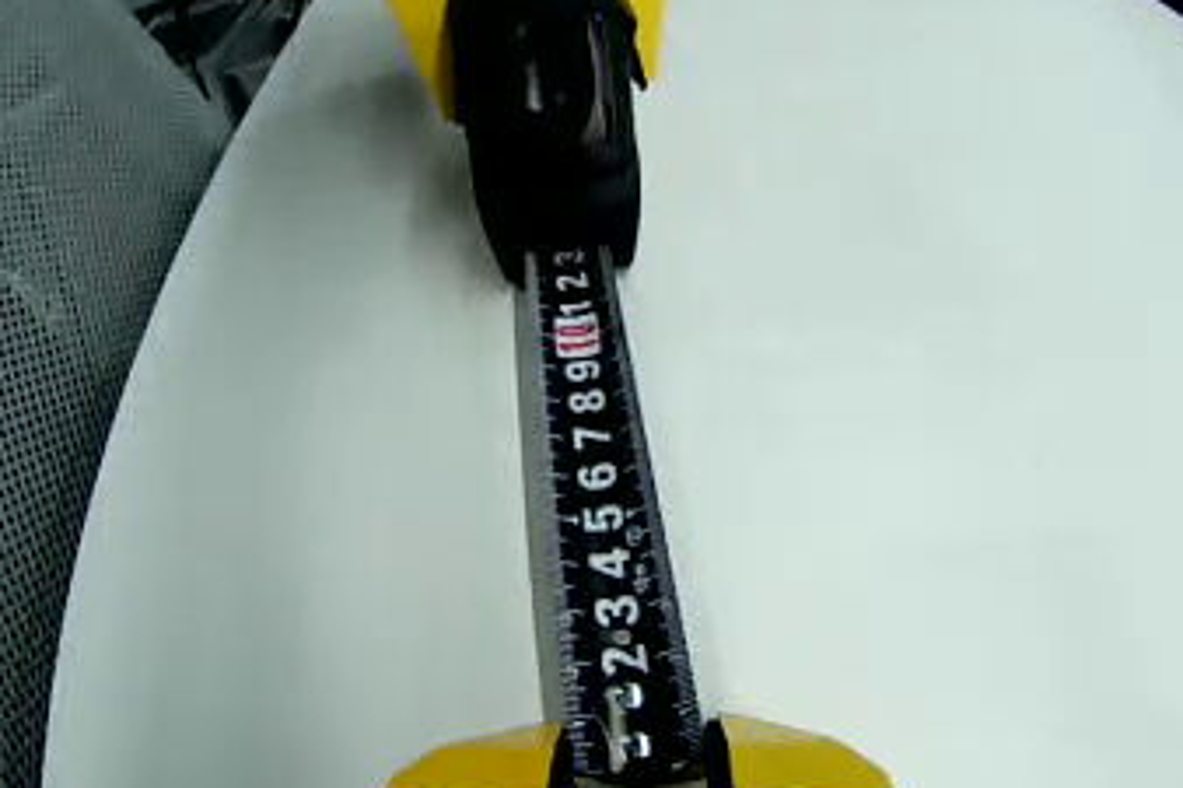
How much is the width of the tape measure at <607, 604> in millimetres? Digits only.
26
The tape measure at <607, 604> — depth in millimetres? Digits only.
133
